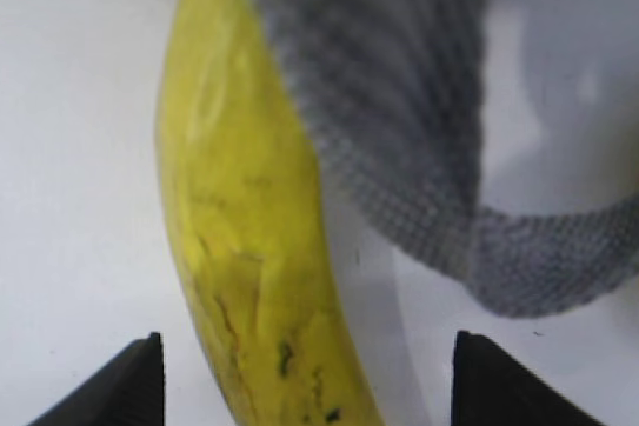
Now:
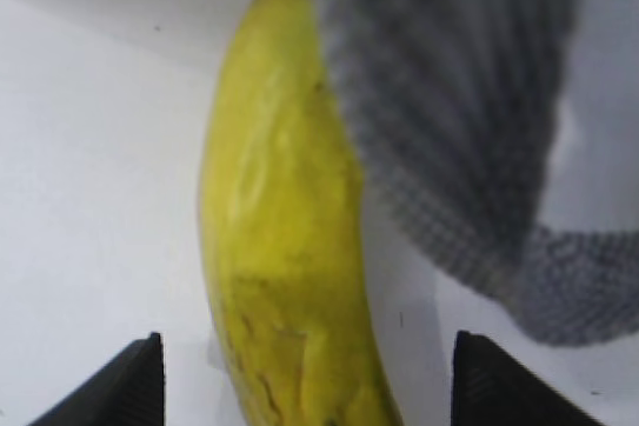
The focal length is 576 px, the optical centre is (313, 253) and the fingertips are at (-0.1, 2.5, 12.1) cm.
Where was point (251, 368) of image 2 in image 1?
[208, 289]
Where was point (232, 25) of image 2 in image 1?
out of view
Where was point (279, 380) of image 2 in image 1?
[235, 302]
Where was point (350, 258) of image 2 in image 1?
[309, 188]
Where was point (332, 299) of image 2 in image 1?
[289, 224]
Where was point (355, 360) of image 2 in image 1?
[311, 286]
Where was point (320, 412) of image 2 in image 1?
[275, 335]
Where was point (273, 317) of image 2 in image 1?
[231, 239]
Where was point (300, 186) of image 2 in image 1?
[259, 110]
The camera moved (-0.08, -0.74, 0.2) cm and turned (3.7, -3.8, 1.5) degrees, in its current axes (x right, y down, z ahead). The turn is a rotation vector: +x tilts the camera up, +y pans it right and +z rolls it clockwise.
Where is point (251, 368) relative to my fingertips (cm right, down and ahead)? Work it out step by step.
Match in image 1: (208, 289)
Lens distortion: small
Corrected for the turn = (208, 289) rotated by (-3.7, 3.8, -1.5) degrees = (248, 328)
Disparity in y = 328 - 368 = -40 px
Pixels from centre = 328 - 253 = 75 px
Depth = (focal length × move down - pixels from centre × move ahead) / disparity = (576 × (-0.74) - 75 × 0.2) / (-40) = (-426.24 - 15) / (-40) = -441.24 / (-40) = 11.0 cm
Right of the camera = (x - centre x) × depth / focal length = (251 - 313) × 11.0 / 576 = -1.2 cm
Down from the camera = (y - centre y) × depth / focal length = (368 - 253) × 11.0 / 576 = 2.2 cm
From the fingertips = (right, down, depth) - fingertips = (-1.2, 2.2, 11.0) - (-0.1, 2.5, 12.1) = (-1.1, -0.3, -1.1) cm
Between the fingers? yes
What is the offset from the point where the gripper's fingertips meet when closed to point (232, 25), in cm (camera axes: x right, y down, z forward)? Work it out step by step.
Match in image 1: out of view, so can't triangulate
Depth ≈ 14.4 cm
Right of the camera = (x - centre x) × depth / focal length = (232 - 313) × 14.4 / 576 = -2.0 cm
Down from the camera = (y - centre y) × depth / focal length = (25 - 253) × 14.4 / 576 = -5.7 cm
From the fingertips = (right, down, depth) - fingertips = (-2.0, -5.7, 14.4) - (-0.1, 2.5, 12.1) = (-1.9, -8.2, 2.3) cm
Between the fingers? no
